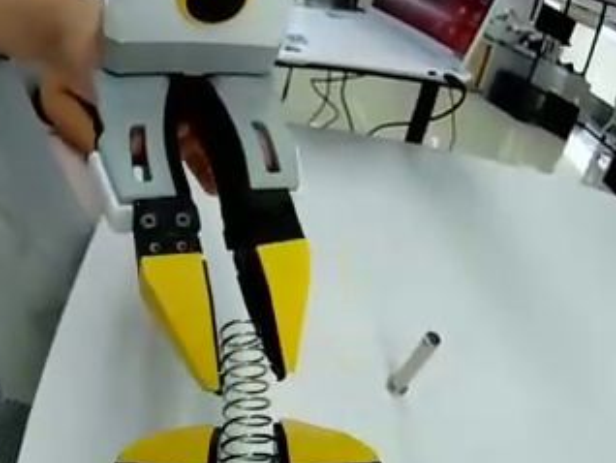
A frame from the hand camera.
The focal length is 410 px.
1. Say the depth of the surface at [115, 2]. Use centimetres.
12.3 cm
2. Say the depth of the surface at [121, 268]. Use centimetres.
30.4 cm
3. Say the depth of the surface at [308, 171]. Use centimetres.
50.1 cm
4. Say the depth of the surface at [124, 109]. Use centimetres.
14.6 cm
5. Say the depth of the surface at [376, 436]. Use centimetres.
24.1 cm
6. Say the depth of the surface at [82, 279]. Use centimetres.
28.3 cm
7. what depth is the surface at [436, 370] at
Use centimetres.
29.7 cm
